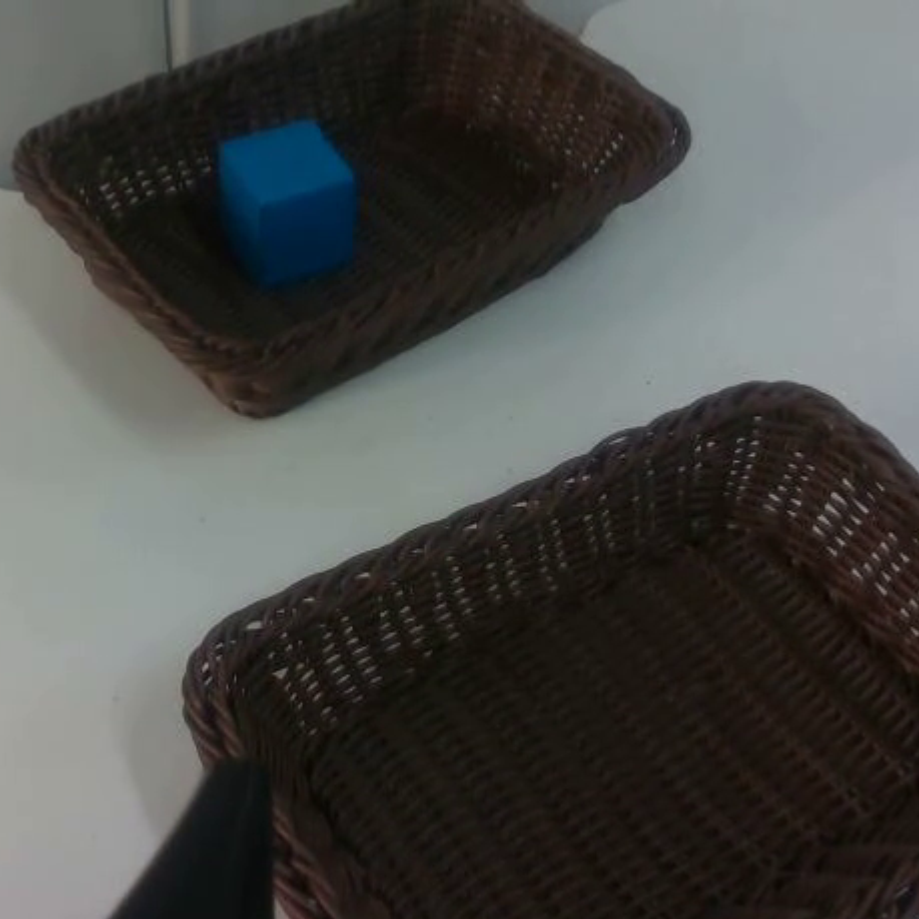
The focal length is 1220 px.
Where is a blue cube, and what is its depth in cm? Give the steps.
Pixel: (285, 181)
Edges: (270, 131), (308, 274)
Span in pixels = √((308 − 270)² + (274 − 131)²) = 148 px
Physical span ≈ 6.9 cm
Distance = focal length × physical span / span in pixels = 1220 × 6.9 / 148 = 56.9 cm
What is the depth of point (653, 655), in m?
0.486
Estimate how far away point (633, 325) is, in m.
0.615
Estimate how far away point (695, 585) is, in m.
0.507
